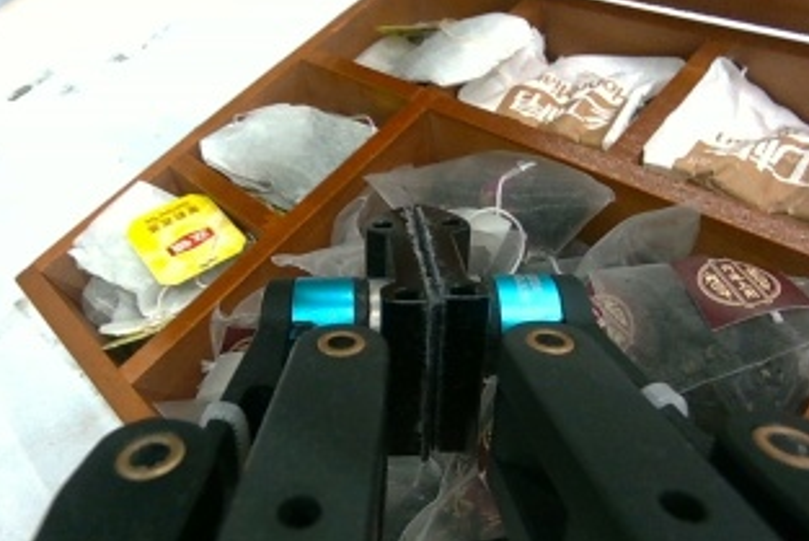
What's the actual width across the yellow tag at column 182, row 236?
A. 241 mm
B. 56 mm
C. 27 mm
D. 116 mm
C

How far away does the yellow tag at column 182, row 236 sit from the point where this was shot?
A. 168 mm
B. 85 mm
A

